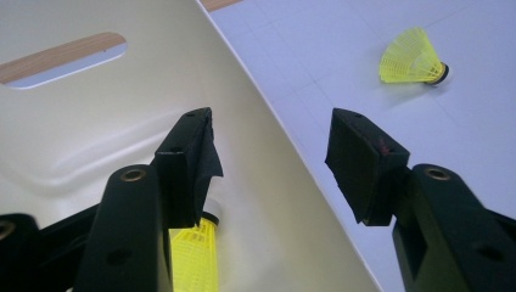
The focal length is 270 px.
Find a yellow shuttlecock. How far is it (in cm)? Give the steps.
Position in the image: (410, 63)
Endpoints: (413, 81), (416, 28)
Size in pixels = sqrt((416 - 413)**2 + (81 - 28)**2) = 53 px
Actual size ~ 5.8 cm
Depth = focal length * actual size / size in pixels = 270 * 5.8 / 53 = 29.5 cm
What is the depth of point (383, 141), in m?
0.08
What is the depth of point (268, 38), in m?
0.33
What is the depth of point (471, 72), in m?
0.35
